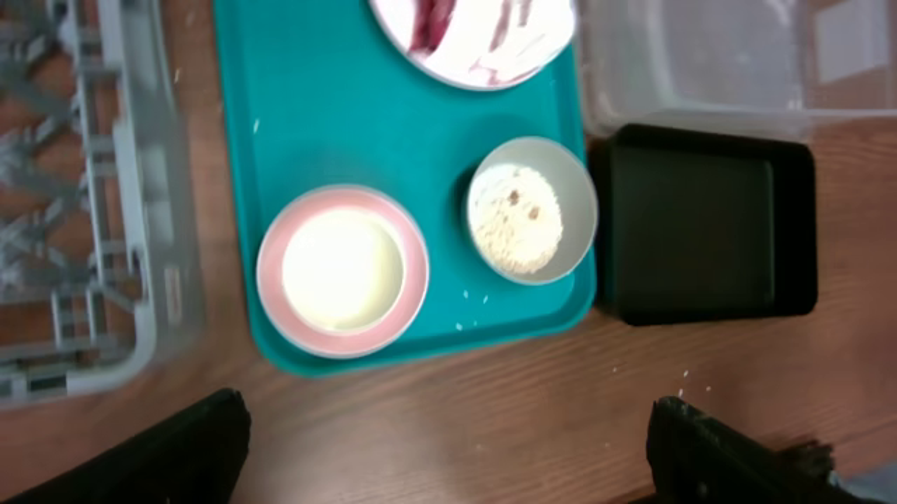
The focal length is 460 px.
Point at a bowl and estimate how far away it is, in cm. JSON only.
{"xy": [344, 259], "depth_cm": 34.8}
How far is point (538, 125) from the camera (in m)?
0.429
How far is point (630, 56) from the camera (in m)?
0.404
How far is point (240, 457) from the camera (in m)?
0.093
